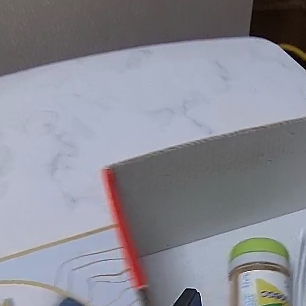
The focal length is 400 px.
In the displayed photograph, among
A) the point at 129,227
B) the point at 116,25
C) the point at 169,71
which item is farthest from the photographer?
the point at 116,25

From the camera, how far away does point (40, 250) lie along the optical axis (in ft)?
1.10

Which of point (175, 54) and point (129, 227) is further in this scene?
point (175, 54)

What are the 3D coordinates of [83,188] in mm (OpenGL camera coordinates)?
(-67, -33, -383)

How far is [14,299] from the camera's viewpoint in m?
0.30

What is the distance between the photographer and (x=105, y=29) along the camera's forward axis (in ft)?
3.91

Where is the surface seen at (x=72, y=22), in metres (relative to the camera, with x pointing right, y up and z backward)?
(-0.256, 0.389, -1.151)

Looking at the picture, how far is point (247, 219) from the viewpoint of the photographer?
1.066ft

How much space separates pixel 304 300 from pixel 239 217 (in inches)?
3.39

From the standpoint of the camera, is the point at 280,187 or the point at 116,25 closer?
the point at 280,187

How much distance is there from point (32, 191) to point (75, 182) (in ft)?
0.15

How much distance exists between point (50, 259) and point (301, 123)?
9.06 inches

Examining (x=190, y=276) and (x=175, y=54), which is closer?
(x=190, y=276)

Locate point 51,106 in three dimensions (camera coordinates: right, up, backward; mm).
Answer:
(-126, 58, -480)

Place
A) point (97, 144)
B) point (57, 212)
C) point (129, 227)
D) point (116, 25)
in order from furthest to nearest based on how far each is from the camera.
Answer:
point (116, 25)
point (97, 144)
point (57, 212)
point (129, 227)

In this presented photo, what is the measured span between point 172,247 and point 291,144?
126mm

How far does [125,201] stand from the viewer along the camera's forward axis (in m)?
0.27

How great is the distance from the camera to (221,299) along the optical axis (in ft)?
0.94

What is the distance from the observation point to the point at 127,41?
124.1 centimetres

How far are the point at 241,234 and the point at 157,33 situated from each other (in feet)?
3.39

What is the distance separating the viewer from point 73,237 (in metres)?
0.34

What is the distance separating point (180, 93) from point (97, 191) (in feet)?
0.55

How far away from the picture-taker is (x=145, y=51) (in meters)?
0.56
